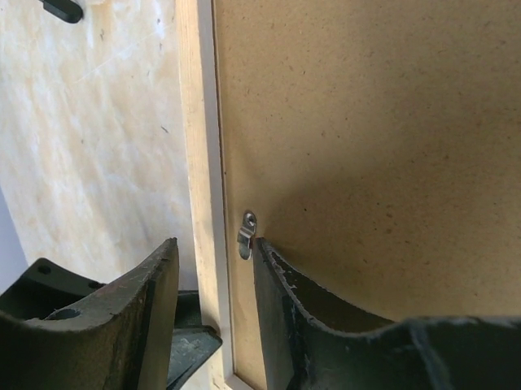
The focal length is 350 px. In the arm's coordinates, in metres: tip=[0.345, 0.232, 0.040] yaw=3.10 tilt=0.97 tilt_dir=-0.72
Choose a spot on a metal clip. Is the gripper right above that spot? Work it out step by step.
Metal clip: at (247, 235)
Spot straight below the gripper: (242, 236)
Gap right in the image: about 0.003 m
Gap up in the image: about 0.001 m
Image right, in the arm's axes = (cos(yaw), sin(yaw)) = (cos(3.10), sin(3.10)) = (-0.999, 0.042)
Image up, in the arm's axes = (-sin(yaw), cos(yaw)) = (-0.042, -0.999)
Move = gap right * image right + gap up * image up = 0.003 * (-0.999, 0.042) + 0.001 * (-0.042, -0.999) = (-0.003, -0.001) m
New position = tip + move = (0.345, 0.232) + (-0.003, -0.001) = (0.342, 0.231) m
Distance to move = sqrt((-0.003)^2 + (-0.001)^2) = 0.003 m
Lined up (within 0.02 m)? 0.003 < 0.02, so yes
